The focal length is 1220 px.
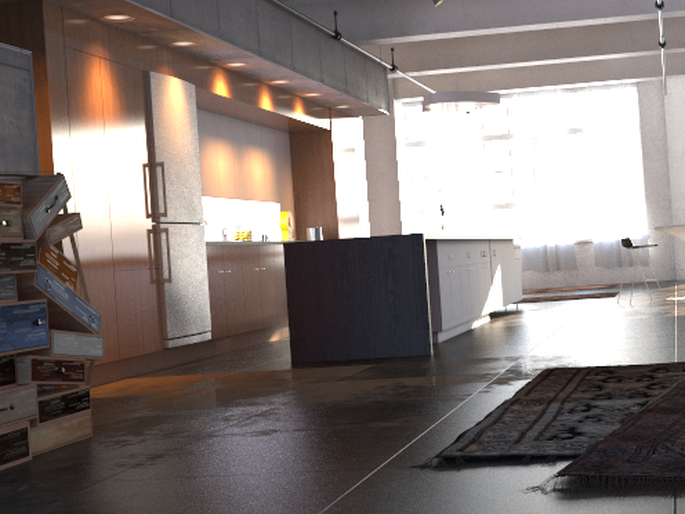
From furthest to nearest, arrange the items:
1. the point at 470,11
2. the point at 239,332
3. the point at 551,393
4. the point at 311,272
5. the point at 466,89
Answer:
1. the point at 466,89
2. the point at 470,11
3. the point at 239,332
4. the point at 311,272
5. the point at 551,393

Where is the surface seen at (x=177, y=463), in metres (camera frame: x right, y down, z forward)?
(-0.66, 0.85, 5.17)

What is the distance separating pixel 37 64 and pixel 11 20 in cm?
36

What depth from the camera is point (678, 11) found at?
14110 mm

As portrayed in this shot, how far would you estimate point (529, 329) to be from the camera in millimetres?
11654

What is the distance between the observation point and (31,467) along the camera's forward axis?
542 centimetres

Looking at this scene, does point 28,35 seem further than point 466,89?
No

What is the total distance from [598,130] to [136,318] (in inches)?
575

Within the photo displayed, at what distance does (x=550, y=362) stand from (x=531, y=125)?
15.3 meters

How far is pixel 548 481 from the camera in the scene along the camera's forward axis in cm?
394

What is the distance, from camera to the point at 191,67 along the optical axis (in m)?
11.2

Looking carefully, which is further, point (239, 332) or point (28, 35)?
point (239, 332)

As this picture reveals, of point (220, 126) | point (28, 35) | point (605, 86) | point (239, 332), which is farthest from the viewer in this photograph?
point (605, 86)

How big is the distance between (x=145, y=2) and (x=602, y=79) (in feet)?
40.2

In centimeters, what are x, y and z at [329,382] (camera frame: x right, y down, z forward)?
(-8, 82, 809)

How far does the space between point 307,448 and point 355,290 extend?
4529mm

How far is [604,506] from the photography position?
11.7 feet

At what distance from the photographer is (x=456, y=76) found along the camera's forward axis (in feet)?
67.6

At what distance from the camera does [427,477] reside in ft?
14.2

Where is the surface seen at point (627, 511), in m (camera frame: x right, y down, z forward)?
(0.82, 0.74, 3.46)

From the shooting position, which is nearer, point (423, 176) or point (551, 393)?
point (551, 393)

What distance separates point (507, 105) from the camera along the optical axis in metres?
23.2

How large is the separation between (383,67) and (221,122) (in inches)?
142
